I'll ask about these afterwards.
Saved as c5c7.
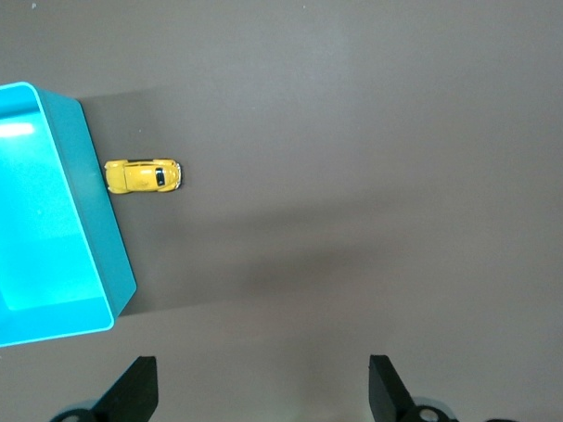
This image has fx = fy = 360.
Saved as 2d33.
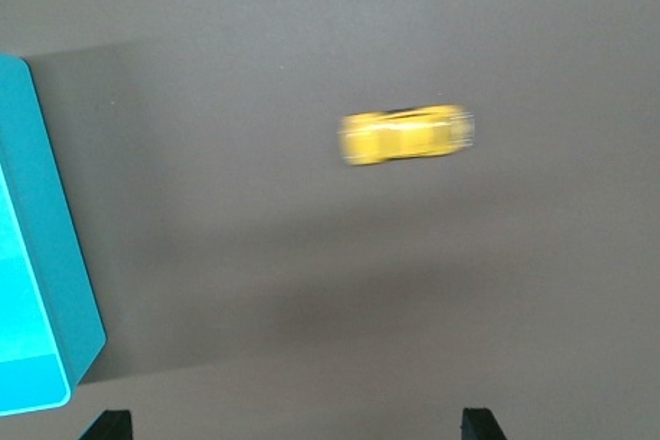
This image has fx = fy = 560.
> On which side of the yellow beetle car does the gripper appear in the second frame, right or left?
Left
